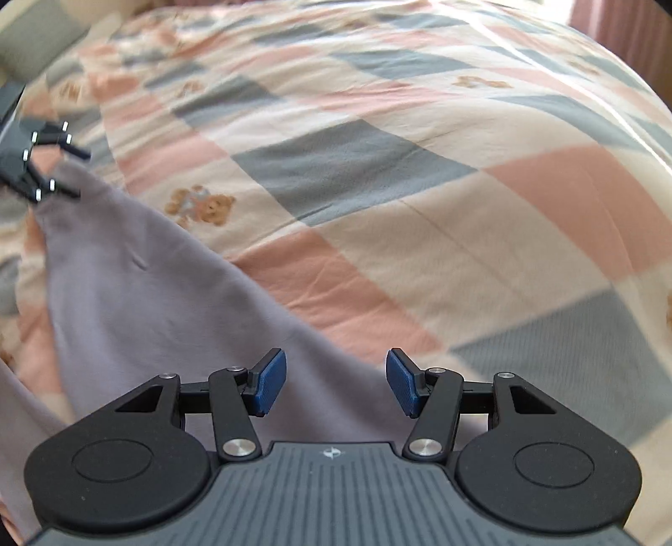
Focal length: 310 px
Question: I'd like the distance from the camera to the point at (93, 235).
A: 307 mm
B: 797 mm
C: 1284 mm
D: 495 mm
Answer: A: 307 mm

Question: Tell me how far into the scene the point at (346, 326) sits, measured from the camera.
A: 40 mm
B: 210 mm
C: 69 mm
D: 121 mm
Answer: B: 210 mm

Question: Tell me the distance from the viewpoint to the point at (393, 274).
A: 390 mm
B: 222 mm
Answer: B: 222 mm

